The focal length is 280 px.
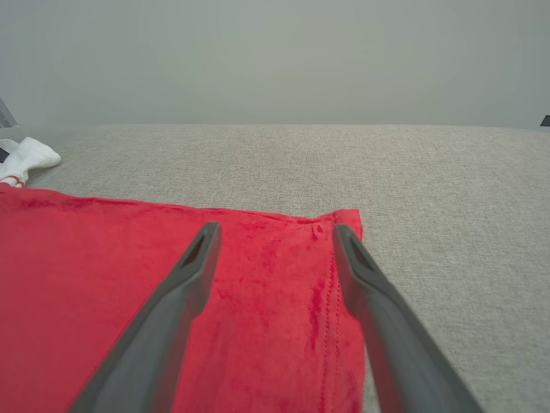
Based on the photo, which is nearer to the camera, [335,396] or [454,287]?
[335,396]

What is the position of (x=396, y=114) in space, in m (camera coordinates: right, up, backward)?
(0.219, 0.166, -0.514)

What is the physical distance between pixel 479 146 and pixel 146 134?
0.358 meters

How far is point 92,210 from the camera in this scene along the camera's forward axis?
21.0 cm

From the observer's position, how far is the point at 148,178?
0.244m

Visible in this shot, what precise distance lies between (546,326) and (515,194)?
115 millimetres

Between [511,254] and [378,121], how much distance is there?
1.311ft

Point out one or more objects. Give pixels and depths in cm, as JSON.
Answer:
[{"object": "plain pale wall", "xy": [267, 57], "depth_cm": 48.0}]

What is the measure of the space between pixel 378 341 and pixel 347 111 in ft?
1.683

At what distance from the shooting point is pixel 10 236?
0.643ft

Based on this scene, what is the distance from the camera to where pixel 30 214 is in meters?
0.211

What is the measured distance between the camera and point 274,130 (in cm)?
32.5

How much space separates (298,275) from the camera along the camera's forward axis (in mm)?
161

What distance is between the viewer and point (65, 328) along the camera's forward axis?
144 mm

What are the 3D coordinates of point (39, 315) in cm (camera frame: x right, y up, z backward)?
(-13.2, -6.1, -15.0)

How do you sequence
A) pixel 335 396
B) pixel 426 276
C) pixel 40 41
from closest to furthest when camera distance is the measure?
pixel 335 396
pixel 426 276
pixel 40 41

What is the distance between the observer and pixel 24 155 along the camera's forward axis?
0.836 ft

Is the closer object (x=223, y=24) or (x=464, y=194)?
(x=464, y=194)
